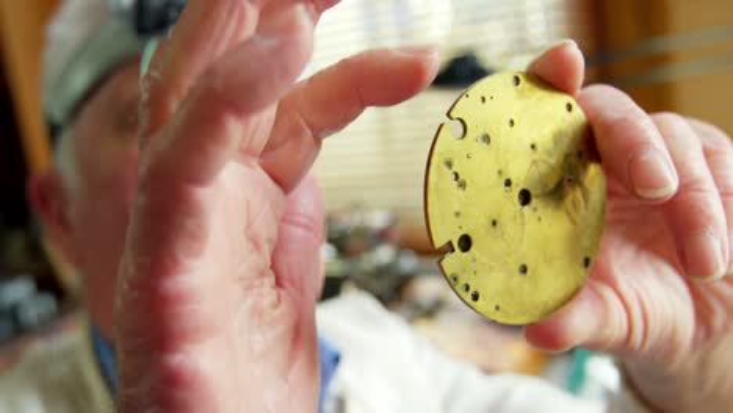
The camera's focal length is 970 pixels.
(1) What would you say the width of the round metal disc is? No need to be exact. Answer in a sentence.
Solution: The round metal disc has a width of 7 centimetres.
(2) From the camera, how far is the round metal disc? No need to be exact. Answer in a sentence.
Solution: The range from the camera to the round metal disc is 29 centimetres.
